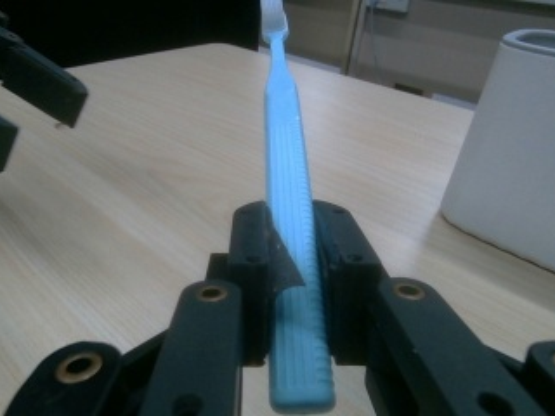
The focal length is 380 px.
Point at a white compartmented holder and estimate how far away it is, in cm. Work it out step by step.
Pixel: (535, 193)
Edge pixels: (532, 30), (532, 260)
Apparent size = 260 - 30 = 230 px
Real size: about 13.4 cm
Depth = focal length * real size / apparent size = 380 * 13.4 / 230 = 22.1 cm
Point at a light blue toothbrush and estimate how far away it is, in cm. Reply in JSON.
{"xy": [302, 385], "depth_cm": 7.0}
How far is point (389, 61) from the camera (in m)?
1.542
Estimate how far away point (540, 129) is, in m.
0.188
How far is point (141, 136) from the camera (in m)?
0.332
